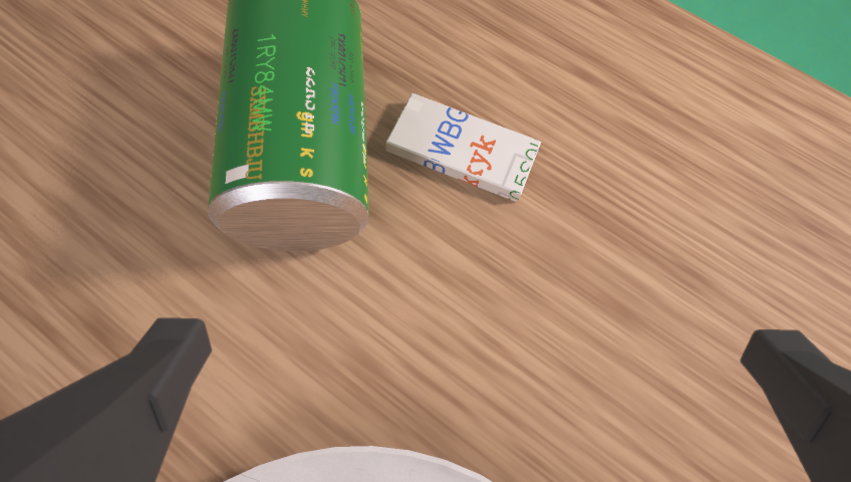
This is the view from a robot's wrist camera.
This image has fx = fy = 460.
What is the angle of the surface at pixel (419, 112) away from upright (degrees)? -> about 90°
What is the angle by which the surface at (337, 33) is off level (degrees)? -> about 45°
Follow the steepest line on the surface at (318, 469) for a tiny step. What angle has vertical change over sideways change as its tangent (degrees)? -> about 34°
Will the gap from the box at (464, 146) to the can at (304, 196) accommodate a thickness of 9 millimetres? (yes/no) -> yes
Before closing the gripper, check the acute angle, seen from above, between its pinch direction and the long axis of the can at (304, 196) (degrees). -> about 85°
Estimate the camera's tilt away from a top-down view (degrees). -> about 21°
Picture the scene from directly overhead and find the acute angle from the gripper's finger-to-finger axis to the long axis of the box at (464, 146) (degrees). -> about 22°
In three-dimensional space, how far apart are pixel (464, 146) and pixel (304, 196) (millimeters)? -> about 102 millimetres
